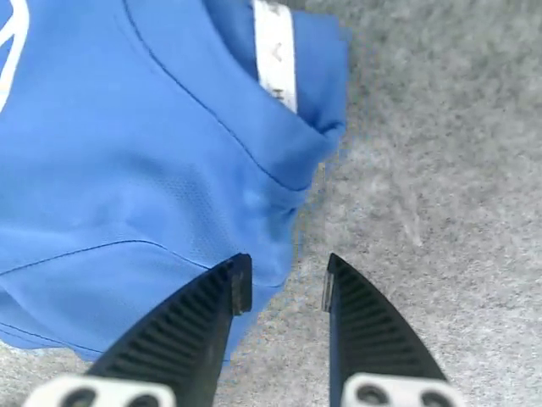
Q: Of the two, the point at 390,88 and the point at 308,376, which is closest to the camera? Return JSON.
A: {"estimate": "point at 390,88"}
Q: Of the two, the point at 391,119 and the point at 279,337, which is closest to the camera? Return JSON.
A: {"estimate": "point at 391,119"}
Q: Of the two, the point at 403,214 and the point at 499,36, which is closest to the camera? Return JSON.
A: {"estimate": "point at 499,36"}
Q: How far into the scene is the point at 336,267, counting from the camera, in cm? Return JSON.
A: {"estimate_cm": 12.4}
Q: How long would a straight line from the point at 499,36 to the point at 336,267 be, in cm? Return JSON.
A: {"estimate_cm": 9.2}
Q: Find the distance between the point at 390,88 and the point at 279,337. Measure in cm. Return JSON.
A: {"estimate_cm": 14.5}
Q: Next, the distance between the point at 308,376 and the point at 403,214. Measure in cm. Return JSON.
A: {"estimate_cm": 12.5}
